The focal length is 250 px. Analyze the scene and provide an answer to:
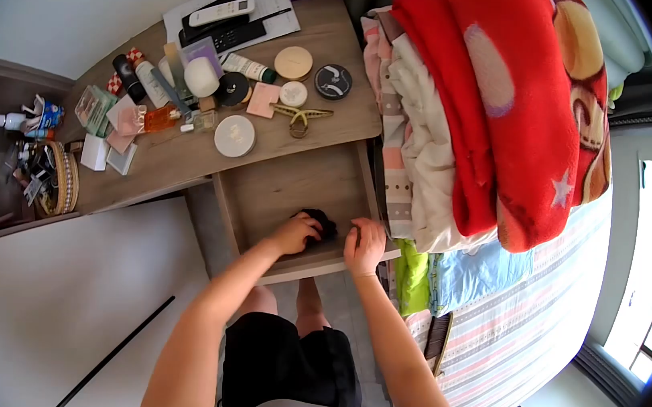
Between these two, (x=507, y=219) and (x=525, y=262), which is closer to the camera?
(x=507, y=219)

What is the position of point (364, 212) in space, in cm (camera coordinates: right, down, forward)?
(9.6, 2.3, 61.9)

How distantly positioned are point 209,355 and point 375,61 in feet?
1.727

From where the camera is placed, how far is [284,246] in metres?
0.501

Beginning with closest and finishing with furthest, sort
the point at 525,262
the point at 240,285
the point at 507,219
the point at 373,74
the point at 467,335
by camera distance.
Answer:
the point at 507,219 → the point at 240,285 → the point at 373,74 → the point at 525,262 → the point at 467,335

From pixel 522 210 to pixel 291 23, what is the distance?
0.526 m

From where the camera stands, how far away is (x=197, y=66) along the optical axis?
1.077 feet

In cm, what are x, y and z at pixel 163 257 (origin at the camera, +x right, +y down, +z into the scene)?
(-66.1, 22.3, 83.4)

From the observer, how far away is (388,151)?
47.5 cm

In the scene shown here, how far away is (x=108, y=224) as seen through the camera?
0.546 m

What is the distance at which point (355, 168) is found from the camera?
23.76 inches

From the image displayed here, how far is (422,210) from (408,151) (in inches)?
4.26

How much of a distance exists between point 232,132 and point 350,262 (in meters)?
0.325

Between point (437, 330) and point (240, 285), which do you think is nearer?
point (240, 285)

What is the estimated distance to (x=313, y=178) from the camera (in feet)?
1.981

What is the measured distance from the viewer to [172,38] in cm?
39.3

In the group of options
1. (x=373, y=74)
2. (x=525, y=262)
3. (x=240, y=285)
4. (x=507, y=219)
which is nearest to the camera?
(x=507, y=219)

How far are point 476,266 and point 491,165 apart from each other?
0.462 metres

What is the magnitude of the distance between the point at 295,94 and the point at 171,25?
379mm

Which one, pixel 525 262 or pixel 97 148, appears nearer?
pixel 97 148

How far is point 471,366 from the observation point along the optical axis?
2.735 feet

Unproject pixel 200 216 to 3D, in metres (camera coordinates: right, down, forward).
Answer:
(-0.672, 0.068, 1.203)

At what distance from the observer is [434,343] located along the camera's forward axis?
0.779 metres
